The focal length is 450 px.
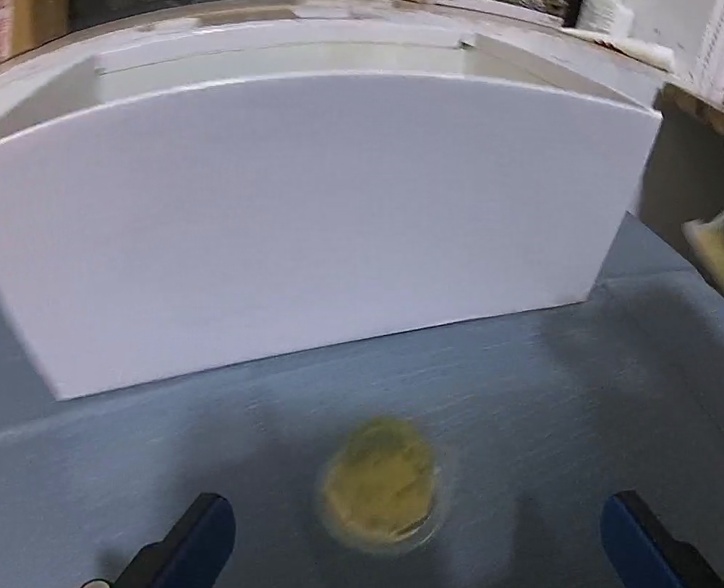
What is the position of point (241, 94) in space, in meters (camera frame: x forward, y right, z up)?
(0.116, -0.035, 0.058)

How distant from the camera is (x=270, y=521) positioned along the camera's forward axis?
0.444 ft

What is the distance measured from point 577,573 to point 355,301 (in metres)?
0.14

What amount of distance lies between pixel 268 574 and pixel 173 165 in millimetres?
131

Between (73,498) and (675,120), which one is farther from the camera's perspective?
(675,120)

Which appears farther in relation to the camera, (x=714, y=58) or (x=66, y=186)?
(x=714, y=58)

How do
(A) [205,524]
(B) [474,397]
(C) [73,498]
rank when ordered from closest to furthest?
(A) [205,524] → (C) [73,498] → (B) [474,397]

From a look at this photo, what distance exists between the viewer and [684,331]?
224 mm

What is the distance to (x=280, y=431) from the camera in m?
0.16

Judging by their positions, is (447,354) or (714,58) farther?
(714,58)

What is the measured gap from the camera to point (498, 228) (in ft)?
0.59

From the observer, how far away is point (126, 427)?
0.525 feet

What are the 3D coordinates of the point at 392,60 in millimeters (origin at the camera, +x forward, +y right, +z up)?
(306, 17, 180)

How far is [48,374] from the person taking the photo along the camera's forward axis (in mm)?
154

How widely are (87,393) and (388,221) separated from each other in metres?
0.15

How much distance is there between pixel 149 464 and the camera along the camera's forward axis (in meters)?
0.15

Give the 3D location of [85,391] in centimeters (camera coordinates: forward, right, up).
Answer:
(16.6, -12.4, -3.7)

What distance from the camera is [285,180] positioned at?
139 mm

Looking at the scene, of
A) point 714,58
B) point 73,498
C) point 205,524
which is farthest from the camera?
point 714,58

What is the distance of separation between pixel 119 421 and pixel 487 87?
0.618 feet

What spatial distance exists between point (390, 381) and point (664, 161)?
683 millimetres

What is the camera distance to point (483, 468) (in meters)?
0.15
